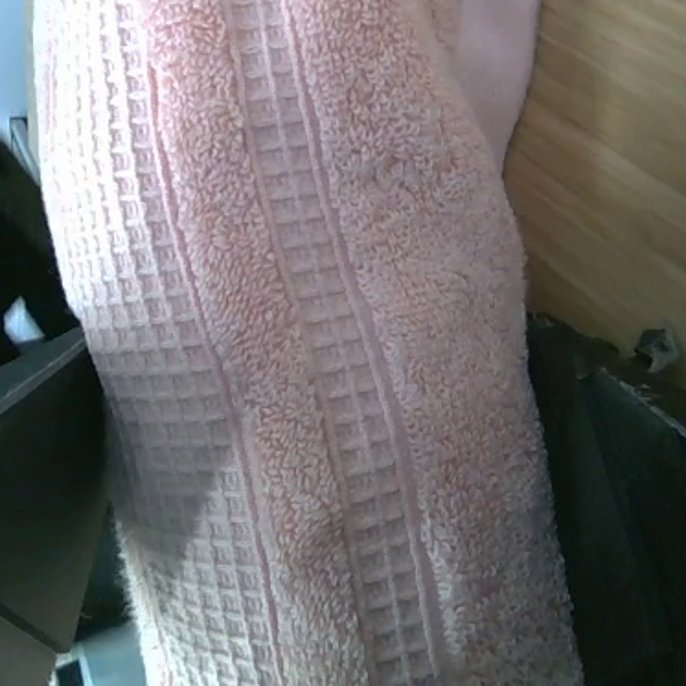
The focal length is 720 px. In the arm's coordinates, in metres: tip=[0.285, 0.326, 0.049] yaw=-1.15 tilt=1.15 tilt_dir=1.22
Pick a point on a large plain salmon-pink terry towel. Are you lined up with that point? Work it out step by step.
Large plain salmon-pink terry towel: pixel (287, 22)
Where the gripper would land, going straight down: (460, 306)
Offset right in the picture ~ 0.023 m (measured parallel to the ground, though from here the point appears left of the landing spot)
Offset up in the picture ~ 0.058 m
Picture right, in the arm's axes = (cos(yaw), sin(yaw)) = (cos(-1.15), sin(-1.15)) = (0.408, -0.913)
Picture up, in the arm's axes = (-sin(yaw), cos(yaw)) = (0.913, 0.408)
Move = offset right * picture right + offset up * picture up = 0.023 * (0.408, -0.913) + 0.058 * (0.913, 0.408) = (0.062, 0.003) m
Goal = tip + move = (0.285, 0.326) + (0.062, 0.003) = (0.347, 0.329) m
Distance to move = sqrt(0.062**2 + 0.003**2) = 0.062 m
Lined up (within 0.02 m)? 0.062 >= 0.02, so no
